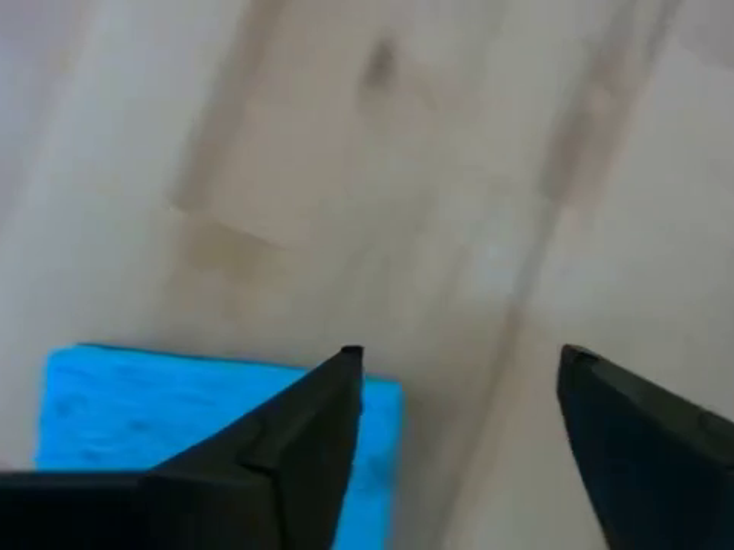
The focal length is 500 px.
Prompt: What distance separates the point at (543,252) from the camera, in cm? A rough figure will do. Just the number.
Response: 16

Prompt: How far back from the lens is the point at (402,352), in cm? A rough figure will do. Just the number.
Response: 16

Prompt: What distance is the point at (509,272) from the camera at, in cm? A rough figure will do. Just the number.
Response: 16

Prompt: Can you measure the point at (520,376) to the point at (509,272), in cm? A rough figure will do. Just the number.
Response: 3

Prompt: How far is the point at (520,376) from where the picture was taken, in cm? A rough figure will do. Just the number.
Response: 16

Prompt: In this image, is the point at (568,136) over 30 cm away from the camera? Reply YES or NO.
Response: NO

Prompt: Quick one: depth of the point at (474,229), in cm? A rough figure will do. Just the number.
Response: 16

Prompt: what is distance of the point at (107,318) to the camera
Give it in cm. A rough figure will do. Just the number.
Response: 16

